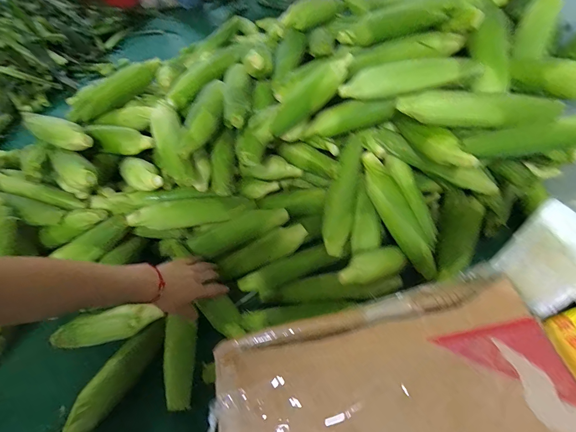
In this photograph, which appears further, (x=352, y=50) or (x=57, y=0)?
(x=57, y=0)

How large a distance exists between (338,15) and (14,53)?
1110 mm

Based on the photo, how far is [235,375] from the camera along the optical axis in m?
0.29

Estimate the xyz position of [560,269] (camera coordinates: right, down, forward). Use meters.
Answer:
(0.238, 0.046, 0.281)

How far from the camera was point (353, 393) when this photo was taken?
0.28 metres

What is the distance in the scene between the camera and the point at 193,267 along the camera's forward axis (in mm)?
565

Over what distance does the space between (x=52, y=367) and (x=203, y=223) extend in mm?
392

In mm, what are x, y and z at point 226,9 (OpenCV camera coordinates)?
(-318, -1071, 1666)

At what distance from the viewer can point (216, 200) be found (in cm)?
63.8

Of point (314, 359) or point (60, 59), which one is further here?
point (60, 59)

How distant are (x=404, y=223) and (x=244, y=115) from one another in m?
0.36

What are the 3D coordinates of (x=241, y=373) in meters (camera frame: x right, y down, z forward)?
(-0.043, 0.144, 0.294)

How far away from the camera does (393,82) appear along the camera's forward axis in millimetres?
564

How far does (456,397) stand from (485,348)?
0.05 metres

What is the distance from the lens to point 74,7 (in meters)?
1.39

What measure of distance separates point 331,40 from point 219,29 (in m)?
0.65

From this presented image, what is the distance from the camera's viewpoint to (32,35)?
3.802 feet

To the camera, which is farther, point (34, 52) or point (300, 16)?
point (34, 52)

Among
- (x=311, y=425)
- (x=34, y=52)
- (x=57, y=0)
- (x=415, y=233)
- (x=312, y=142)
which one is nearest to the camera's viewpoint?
(x=311, y=425)

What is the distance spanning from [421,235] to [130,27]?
1.53 meters

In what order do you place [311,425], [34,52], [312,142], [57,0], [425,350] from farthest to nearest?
[57,0] → [34,52] → [312,142] → [425,350] → [311,425]

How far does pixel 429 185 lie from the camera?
73.3 centimetres

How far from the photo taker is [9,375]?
601 mm
